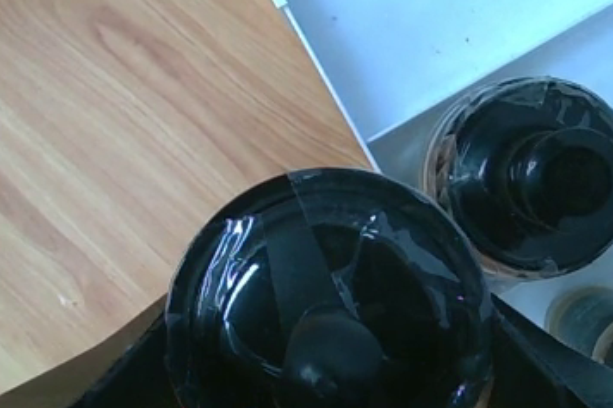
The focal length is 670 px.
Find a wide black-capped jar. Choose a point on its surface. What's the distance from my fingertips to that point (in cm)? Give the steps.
Where the fingertips would meet: at (333, 312), depth ≈ 14.9 cm
Wide black-capped jar: at (329, 309), depth ≈ 11.6 cm
Ahead = object depth - fingertip depth = 11.6 - 14.9 = -3.3 cm
Right of the fingertips ≈ 0.0 cm
Down from the fingertips ≈ -0.5 cm
Total distance = sqrt(ahead^2 + right^2 + down^2) = sqrt((-3.3)^2 + 0.0^2 + (-0.5)^2) = 3.3 cm
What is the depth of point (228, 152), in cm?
30.8
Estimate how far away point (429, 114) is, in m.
0.294
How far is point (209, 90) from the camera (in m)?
0.307
